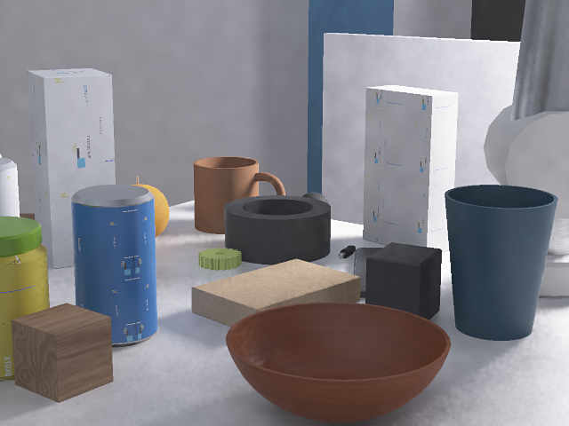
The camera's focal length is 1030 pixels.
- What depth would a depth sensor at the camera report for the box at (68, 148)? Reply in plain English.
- About 102.5 cm from the camera.
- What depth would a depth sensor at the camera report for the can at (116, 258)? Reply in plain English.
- About 81.2 cm from the camera.
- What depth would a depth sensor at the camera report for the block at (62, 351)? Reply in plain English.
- About 72.3 cm from the camera.
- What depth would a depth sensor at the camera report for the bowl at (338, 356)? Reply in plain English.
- About 77.9 cm from the camera.
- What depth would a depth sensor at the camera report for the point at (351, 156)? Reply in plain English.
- About 156.8 cm from the camera.
